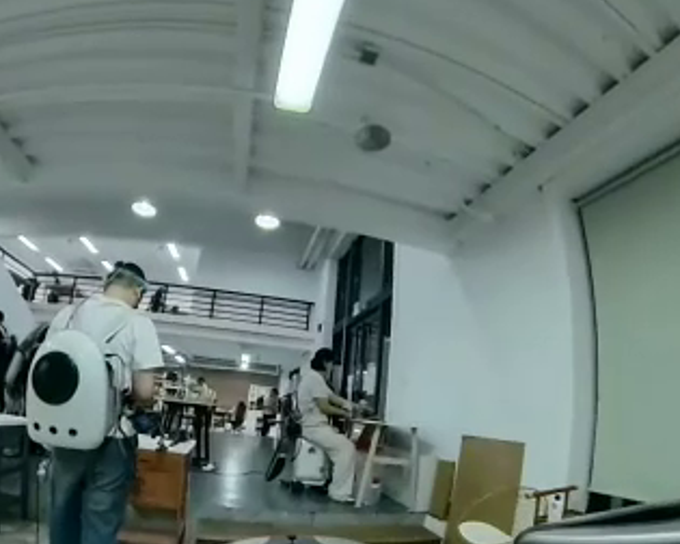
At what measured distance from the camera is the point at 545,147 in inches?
86.21

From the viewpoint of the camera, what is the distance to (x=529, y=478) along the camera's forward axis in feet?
5.461

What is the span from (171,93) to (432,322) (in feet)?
9.505

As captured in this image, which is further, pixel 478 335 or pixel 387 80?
pixel 478 335

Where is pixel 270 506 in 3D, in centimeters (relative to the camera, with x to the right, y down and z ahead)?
(-50.9, 180.0, 205.5)

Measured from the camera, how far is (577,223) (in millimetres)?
2149

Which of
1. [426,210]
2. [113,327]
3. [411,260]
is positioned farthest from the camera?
[411,260]

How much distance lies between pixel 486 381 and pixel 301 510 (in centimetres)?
178.1

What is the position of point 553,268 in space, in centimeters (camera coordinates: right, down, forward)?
(139.3, -8.8, 205.8)

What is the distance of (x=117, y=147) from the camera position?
2.301 meters

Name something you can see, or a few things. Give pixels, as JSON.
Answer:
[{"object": "ribbed white ceiling", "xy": [143, 20]}, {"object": "white backpack", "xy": [85, 400]}]

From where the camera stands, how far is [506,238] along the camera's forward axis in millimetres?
2568

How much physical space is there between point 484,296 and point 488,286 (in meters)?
0.093

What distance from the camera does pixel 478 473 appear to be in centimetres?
204.0

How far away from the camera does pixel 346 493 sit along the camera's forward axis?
241.1cm

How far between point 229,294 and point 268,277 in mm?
722

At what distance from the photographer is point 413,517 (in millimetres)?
2177

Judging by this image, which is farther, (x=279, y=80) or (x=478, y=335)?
(x=478, y=335)
